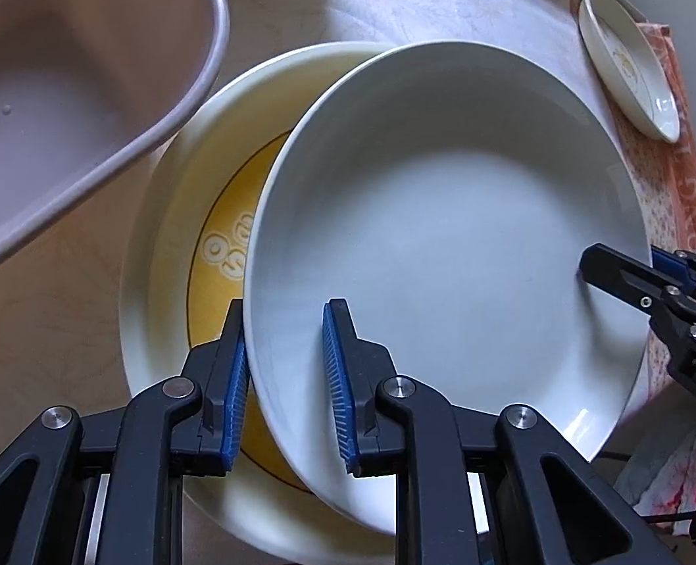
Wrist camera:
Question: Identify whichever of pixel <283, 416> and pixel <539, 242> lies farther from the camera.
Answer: pixel <539, 242>

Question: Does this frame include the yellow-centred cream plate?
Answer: yes

